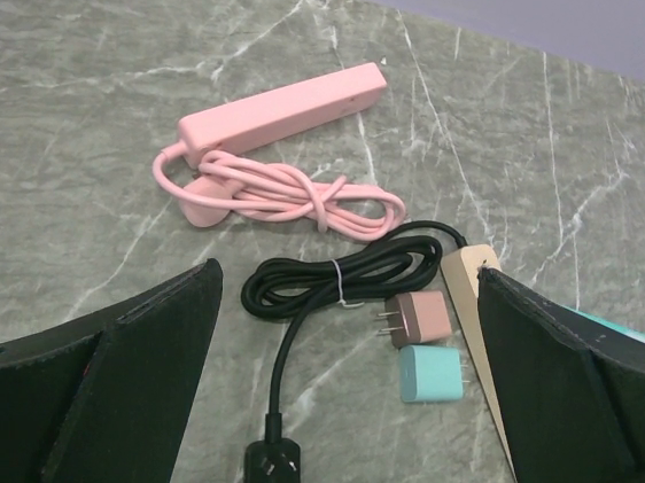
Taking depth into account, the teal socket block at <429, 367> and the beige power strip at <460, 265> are 3.8 in apart.
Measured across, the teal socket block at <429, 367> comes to 1.9 in.
